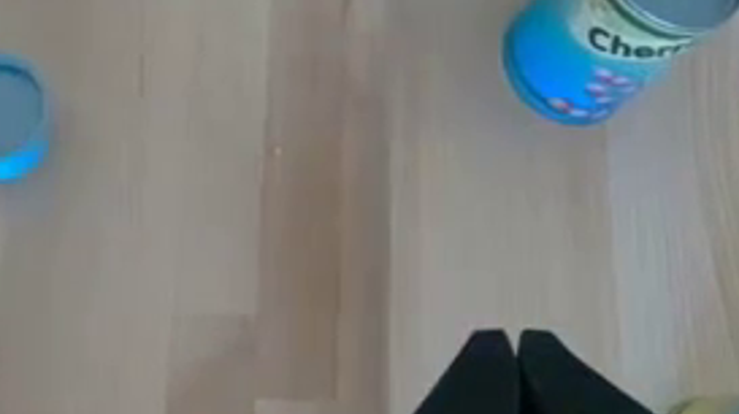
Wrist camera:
Question: farther from camera: pixel (171, 391) or pixel (521, 55)?
Answer: Pixel (171, 391)

Question: farther from camera: pixel (190, 50) or pixel (661, 169)?
Answer: Pixel (190, 50)

Question: farther from camera: pixel (626, 109) or pixel (602, 404)?
Answer: Pixel (626, 109)

Question: Could you work out the distance between pixel (626, 109) and pixel (190, 50)? Roughly is fine.
Answer: Around 270 millimeters

Question: Tell me the distance between the camera and pixel (697, 361). Roughly is fine.
Answer: Around 398 millimeters

Question: From pixel (602, 404), how far is pixel (697, 361)? Roughly is fine.
Answer: Around 346 millimeters

Question: Please compute the straight-line distance between pixel (171, 391) and pixel (521, 55). Roughly is fine.
Answer: Around 262 millimeters

